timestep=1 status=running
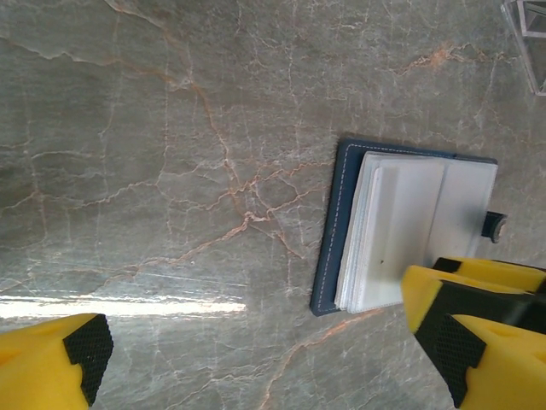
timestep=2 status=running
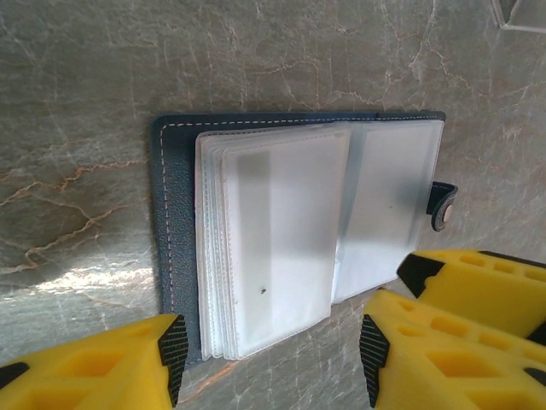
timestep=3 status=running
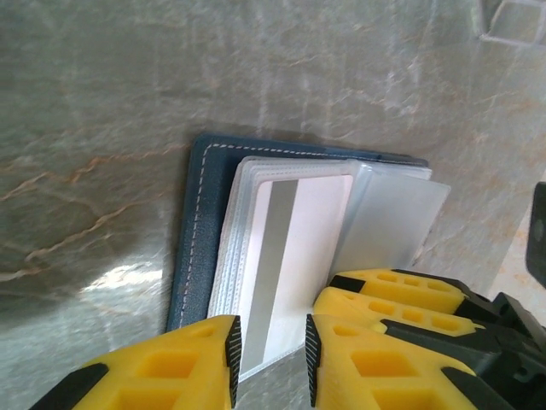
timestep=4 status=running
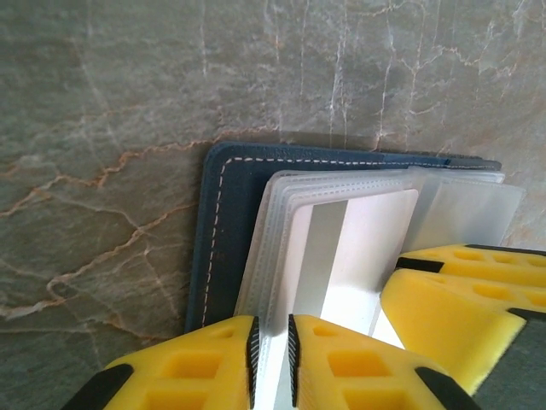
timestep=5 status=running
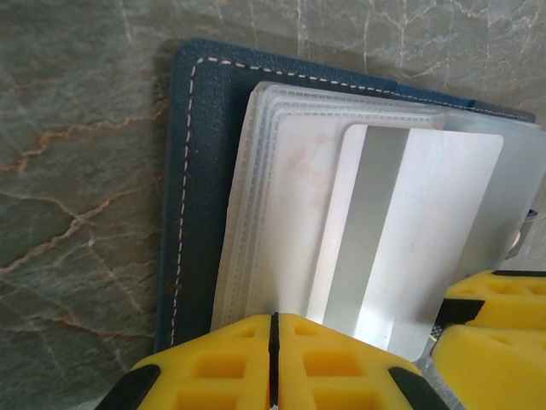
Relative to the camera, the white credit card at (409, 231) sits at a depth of 0.109 metres.
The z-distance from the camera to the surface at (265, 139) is 0.071 metres.
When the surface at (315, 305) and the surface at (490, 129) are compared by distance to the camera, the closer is the surface at (315, 305).
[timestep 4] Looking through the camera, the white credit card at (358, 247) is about 0.106 metres away.
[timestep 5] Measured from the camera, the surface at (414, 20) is 0.093 metres away.
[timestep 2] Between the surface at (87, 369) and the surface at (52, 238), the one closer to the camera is the surface at (87, 369).
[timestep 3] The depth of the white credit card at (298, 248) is 0.139 metres.
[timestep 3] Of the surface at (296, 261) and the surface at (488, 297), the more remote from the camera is the surface at (488, 297).
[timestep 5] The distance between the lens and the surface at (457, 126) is 0.112 metres.
